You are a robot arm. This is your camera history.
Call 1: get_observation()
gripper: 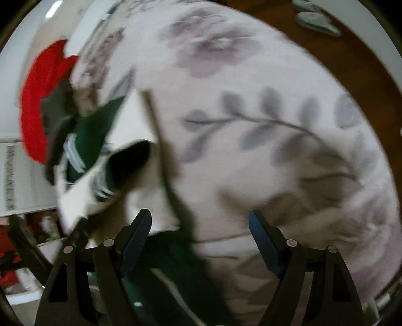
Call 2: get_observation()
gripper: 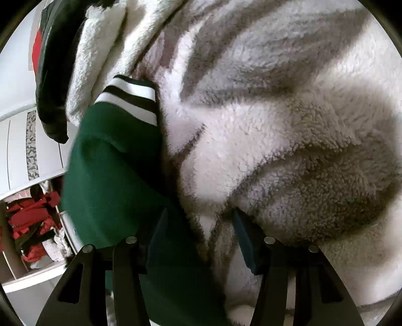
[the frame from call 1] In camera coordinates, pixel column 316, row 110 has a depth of 121 millimeters.
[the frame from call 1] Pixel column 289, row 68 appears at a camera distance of 129 millimeters.
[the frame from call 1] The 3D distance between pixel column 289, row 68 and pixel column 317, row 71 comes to 35 millimeters.
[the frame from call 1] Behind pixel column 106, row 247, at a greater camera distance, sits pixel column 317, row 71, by 49 millimeters.
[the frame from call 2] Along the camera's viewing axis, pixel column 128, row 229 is 101 millimeters out.
